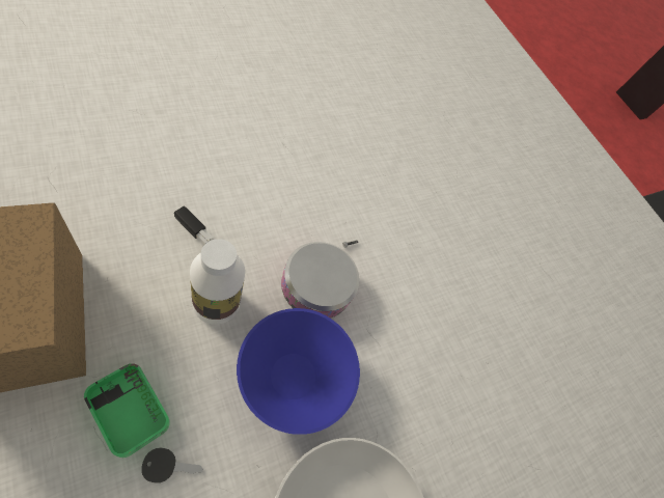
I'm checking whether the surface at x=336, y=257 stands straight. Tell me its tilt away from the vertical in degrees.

90

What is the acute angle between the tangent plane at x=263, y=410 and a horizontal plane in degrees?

50

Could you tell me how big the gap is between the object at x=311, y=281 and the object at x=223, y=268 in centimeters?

5

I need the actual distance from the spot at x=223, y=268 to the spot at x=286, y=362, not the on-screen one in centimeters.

14

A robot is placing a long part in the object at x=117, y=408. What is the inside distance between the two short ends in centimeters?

7

